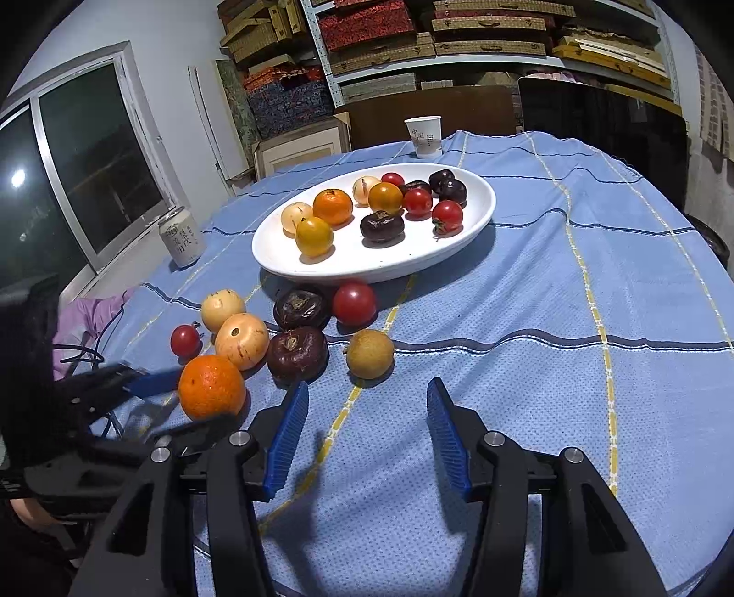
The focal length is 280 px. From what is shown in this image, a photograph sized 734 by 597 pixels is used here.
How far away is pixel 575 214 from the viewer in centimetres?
23.9

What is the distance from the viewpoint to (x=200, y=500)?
118 millimetres

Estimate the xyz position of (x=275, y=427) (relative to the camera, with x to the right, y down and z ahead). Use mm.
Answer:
(-31, 37, 84)

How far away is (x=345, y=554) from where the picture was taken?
0.303ft

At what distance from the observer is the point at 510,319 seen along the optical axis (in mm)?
168

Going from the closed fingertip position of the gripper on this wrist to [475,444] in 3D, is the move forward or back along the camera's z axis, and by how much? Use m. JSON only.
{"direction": "back", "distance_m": 0.054}

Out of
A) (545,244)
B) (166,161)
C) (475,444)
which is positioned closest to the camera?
(475,444)

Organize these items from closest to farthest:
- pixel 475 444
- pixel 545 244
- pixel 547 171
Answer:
pixel 475 444 < pixel 545 244 < pixel 547 171

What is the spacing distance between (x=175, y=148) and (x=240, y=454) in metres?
1.652

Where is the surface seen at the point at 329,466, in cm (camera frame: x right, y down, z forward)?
(-2.0, 7.9, 12.9)

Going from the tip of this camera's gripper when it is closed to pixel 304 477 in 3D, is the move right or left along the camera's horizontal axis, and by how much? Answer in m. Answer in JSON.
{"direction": "left", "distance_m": 0.035}

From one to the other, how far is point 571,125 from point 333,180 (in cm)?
122.2

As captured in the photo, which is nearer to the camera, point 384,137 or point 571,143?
point 571,143

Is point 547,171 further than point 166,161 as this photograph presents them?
No

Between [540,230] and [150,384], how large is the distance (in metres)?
0.343

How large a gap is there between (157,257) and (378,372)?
4.839 ft

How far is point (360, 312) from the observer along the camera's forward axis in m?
0.191

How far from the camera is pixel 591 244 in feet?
0.661

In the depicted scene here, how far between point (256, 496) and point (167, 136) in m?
1.672

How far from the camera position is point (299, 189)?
1.712ft

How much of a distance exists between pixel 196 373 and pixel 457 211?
24.1 centimetres

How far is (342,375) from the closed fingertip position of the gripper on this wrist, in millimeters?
47

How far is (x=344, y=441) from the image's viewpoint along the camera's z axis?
139 millimetres

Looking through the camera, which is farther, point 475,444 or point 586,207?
point 586,207

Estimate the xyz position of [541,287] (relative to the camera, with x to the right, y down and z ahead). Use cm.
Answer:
(12.7, -1.9, 18.0)

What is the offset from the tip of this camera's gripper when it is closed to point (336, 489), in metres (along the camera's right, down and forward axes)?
(-0.017, 0.050, -0.011)

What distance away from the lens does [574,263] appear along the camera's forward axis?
0.190 metres
